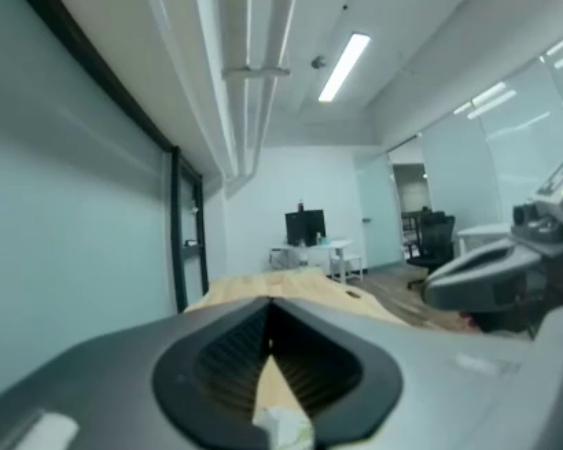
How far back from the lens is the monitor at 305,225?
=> around 2.96 m
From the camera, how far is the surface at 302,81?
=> around 3.20 m
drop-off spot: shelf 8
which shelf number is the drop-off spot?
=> shelf 8
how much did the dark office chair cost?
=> can't tell from the photo
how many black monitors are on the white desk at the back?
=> there's one black monitor on it.
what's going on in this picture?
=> it's a wrist or gripper camera view of an office-like room, with dark gripper jaws up close, a light wooden surface ahead, a desk at the back and frosted glass walls.
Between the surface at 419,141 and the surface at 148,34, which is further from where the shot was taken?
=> the surface at 419,141
